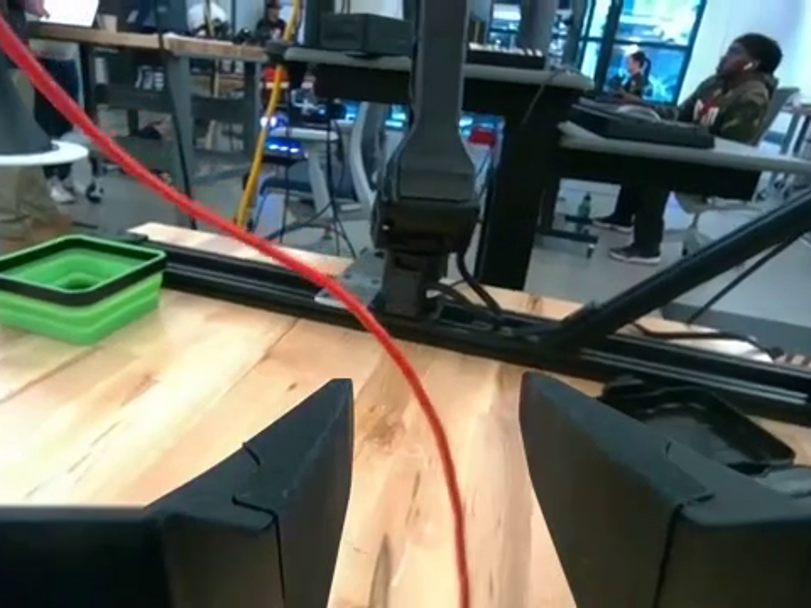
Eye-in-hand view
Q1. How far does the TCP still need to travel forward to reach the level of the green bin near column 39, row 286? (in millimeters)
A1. 304 millimeters in the pointing direction.

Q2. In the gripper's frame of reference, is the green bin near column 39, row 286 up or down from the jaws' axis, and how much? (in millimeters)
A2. Shift 72 millimeters down.

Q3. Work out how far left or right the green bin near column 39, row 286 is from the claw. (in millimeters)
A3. Looks like 279 millimeters to the left.

